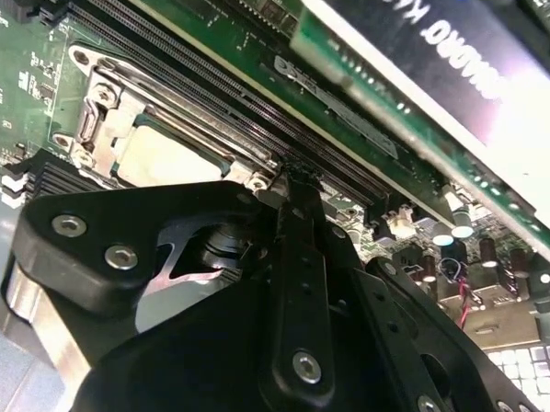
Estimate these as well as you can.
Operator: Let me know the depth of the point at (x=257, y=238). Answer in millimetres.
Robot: 117 mm.
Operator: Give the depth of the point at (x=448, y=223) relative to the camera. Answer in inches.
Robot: 4.4 in.
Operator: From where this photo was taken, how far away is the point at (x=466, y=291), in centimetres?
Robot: 17.7 cm.
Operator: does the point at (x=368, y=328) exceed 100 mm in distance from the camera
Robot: Nope.
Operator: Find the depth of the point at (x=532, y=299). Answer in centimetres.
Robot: 16.0 cm.
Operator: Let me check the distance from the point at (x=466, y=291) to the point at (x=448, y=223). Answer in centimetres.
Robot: 8.5 cm.
